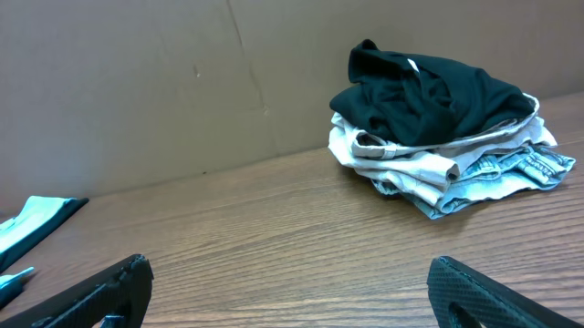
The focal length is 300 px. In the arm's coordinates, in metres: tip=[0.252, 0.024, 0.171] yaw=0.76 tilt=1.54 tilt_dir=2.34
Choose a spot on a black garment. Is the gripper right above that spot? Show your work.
Black garment: pixel (432, 106)
Spot straight below the gripper: below the image
Offset right in the image ≈ 0.152 m
Offset up in the image ≈ 0.262 m
Image right, in the arm's axes = (cos(yaw), sin(yaw)) = (cos(0.76), sin(0.76)) = (0.725, 0.689)
Image up, in the arm's axes = (-sin(yaw), cos(yaw)) = (-0.689, 0.725)
Move = offset right × image right + offset up × image up = 0.152 × (0.725, 0.689) + 0.262 × (-0.689, 0.725) = (-0.070, 0.295) m
Target = tip + move = (0.252, 0.024) + (-0.070, 0.295) = (0.182, 0.319) m
Length of the move = √((-0.070)² + 0.295²) = 0.303 m
Lined up (within 0.02 m)? 0.303 ≥ 0.02, so no
